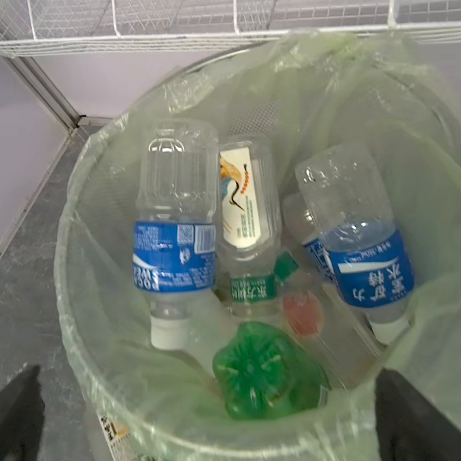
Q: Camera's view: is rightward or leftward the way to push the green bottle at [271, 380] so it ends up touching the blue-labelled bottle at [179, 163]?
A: Leftward
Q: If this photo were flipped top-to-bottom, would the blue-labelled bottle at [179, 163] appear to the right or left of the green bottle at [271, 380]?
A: Left
